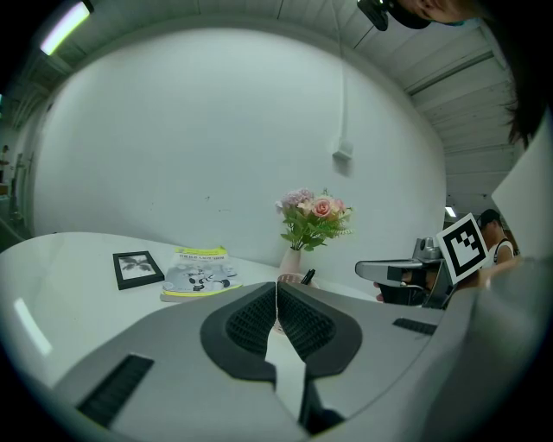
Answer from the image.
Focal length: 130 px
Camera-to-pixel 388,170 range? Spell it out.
sixty-four centimetres
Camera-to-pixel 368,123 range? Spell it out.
fifty-eight centimetres
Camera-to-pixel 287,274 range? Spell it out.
twenty-eight centimetres
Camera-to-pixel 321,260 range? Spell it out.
sixty centimetres
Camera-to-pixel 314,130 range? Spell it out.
fifty-three centimetres
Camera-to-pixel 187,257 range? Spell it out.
thirty-nine centimetres
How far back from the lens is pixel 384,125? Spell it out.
sixty-one centimetres
